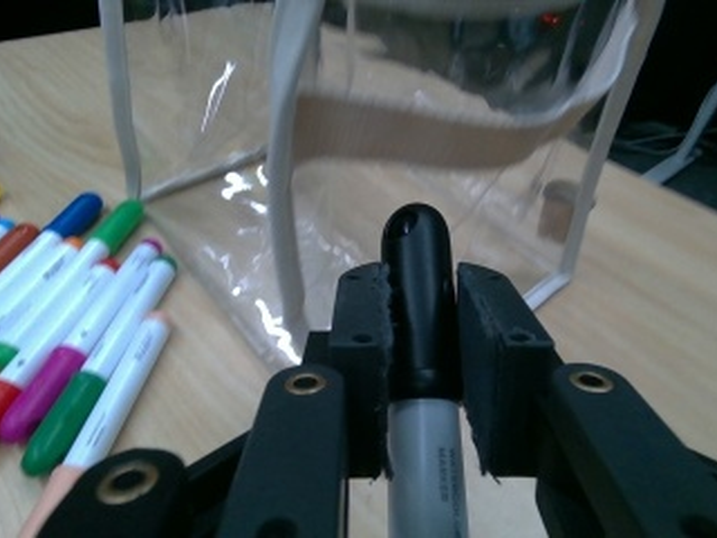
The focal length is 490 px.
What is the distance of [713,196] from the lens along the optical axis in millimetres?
1610

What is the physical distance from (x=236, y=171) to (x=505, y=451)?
35.3cm

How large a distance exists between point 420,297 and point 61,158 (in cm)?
39.4

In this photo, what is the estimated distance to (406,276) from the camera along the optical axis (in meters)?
0.098

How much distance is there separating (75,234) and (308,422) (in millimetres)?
313

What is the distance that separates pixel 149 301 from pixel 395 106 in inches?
7.75

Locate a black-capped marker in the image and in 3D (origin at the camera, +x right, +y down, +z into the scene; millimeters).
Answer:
(417,279), at (12, 2, 97)

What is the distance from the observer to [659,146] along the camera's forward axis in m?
1.815

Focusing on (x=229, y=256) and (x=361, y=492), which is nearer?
(x=361, y=492)

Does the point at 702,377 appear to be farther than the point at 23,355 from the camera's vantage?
Yes

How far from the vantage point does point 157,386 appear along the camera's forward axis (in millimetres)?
249

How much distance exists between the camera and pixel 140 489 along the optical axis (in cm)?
5.6

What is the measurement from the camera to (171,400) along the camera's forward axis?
0.244 metres

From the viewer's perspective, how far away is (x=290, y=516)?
4.7 cm

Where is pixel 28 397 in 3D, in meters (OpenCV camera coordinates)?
(-0.148, 0.058, 0.223)

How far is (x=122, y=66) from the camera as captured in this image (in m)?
0.271

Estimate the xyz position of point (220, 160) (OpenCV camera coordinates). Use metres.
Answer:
(-0.111, -0.088, 0.398)

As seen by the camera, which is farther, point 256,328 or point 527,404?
point 256,328
